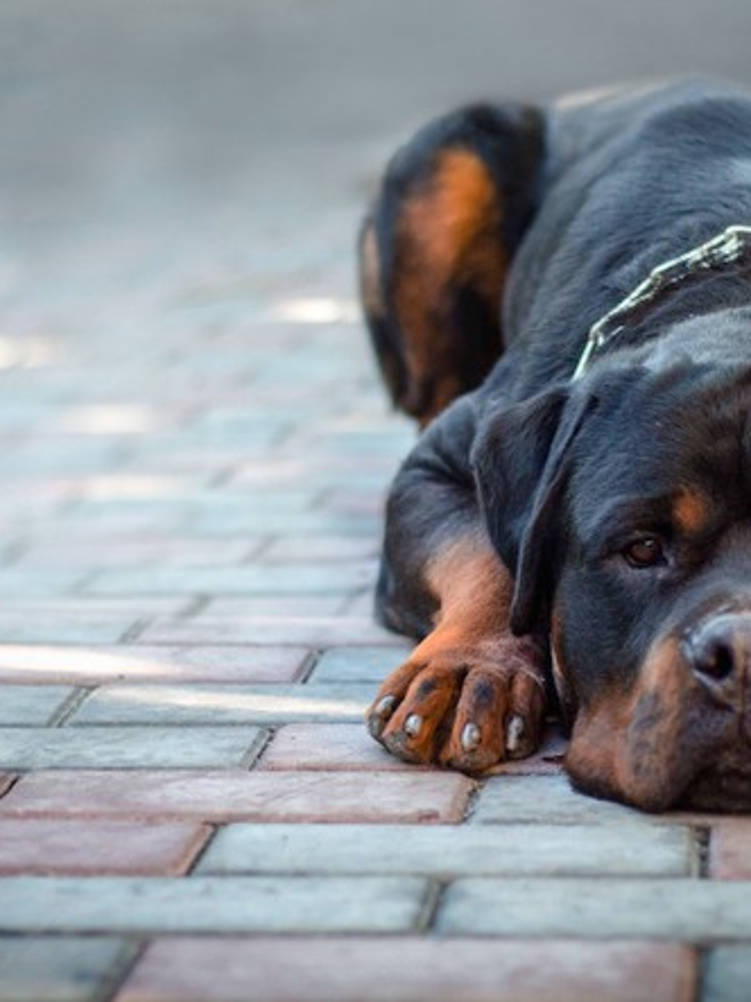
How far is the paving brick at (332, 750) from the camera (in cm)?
365.0
